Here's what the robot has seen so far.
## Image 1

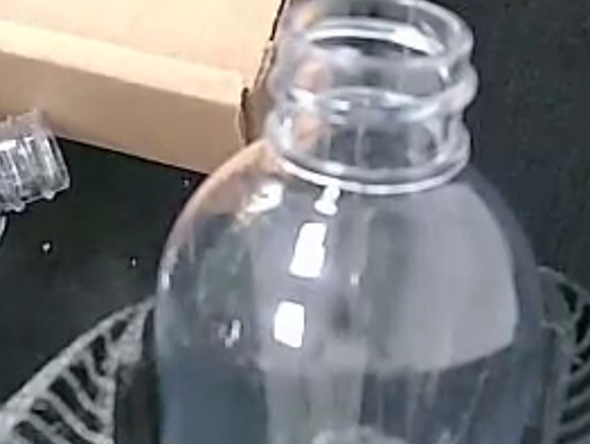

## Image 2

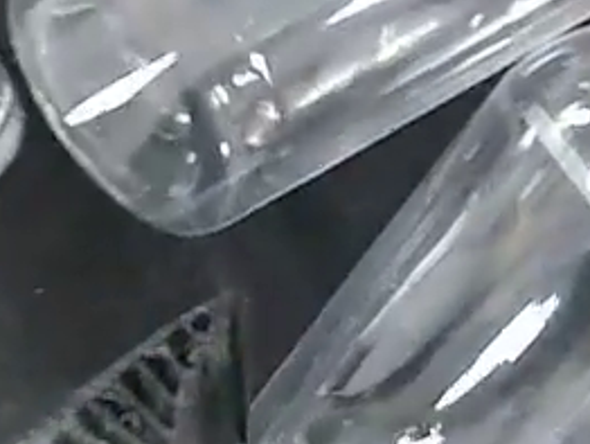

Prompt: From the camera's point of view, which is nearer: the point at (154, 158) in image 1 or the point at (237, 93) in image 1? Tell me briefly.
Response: Closer: the point at (237, 93) in image 1

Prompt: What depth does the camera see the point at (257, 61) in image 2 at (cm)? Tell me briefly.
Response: I'd estimate 12.7 centimeters.

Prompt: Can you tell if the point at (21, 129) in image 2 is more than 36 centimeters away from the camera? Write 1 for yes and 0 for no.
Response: 0

